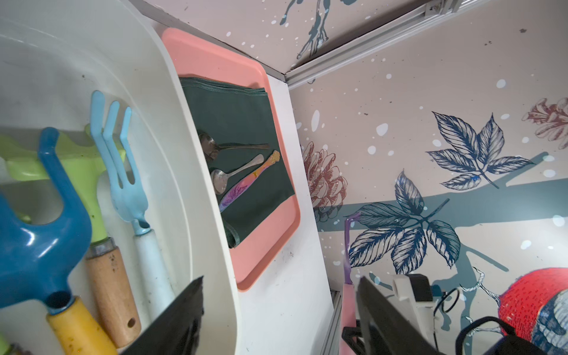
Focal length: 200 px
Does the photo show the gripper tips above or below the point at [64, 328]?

Above

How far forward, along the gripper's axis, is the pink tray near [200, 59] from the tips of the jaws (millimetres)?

302 mm

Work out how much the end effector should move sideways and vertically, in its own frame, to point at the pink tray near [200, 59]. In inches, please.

Left: 5.1 in / up: 3.8 in

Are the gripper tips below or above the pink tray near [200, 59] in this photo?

Below

